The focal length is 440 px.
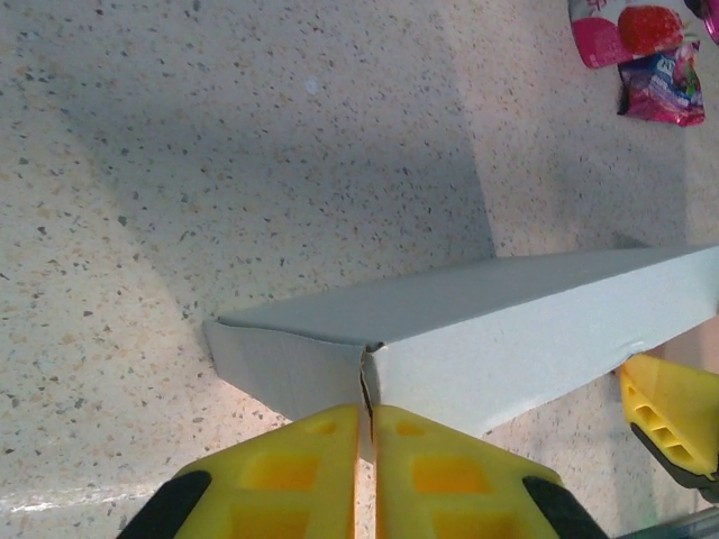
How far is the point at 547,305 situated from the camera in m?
0.127

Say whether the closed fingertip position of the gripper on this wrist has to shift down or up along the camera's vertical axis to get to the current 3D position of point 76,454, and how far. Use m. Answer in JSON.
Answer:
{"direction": "down", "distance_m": 0.038}

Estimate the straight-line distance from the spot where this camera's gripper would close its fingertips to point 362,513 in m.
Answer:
0.179

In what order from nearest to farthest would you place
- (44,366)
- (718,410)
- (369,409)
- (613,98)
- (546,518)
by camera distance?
1. (546,518)
2. (369,409)
3. (44,366)
4. (718,410)
5. (613,98)

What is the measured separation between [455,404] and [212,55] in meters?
0.188

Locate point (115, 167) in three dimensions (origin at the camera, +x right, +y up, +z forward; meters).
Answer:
(-0.101, 0.042, 0.180)

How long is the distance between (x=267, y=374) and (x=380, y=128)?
0.166 m

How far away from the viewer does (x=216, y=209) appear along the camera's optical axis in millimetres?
202

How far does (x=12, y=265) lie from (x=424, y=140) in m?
0.218

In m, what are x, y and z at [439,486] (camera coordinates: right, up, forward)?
(0.013, -0.036, 0.071)

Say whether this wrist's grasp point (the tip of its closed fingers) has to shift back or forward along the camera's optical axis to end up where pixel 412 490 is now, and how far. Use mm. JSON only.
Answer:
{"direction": "back", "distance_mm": 33}

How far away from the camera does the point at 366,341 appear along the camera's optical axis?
98mm

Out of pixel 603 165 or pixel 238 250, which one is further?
pixel 603 165

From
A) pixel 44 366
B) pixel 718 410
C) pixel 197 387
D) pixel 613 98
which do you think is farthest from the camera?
pixel 613 98

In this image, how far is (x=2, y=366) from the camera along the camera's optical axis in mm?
158

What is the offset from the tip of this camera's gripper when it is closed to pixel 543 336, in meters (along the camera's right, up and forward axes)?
(0.052, 0.015, 0.034)

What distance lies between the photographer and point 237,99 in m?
0.209

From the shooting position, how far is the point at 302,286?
225 millimetres

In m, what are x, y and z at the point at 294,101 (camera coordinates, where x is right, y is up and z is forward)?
(-0.033, 0.087, 0.226)

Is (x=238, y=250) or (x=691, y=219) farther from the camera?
(x=691, y=219)

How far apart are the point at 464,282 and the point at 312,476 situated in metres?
0.131

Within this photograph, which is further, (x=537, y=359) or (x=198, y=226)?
(x=198, y=226)

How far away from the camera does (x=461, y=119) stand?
0.291m

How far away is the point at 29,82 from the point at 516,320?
194 millimetres

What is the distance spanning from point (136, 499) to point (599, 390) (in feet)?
1.171

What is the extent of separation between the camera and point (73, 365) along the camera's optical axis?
17.0 centimetres

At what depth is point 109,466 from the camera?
17.6cm
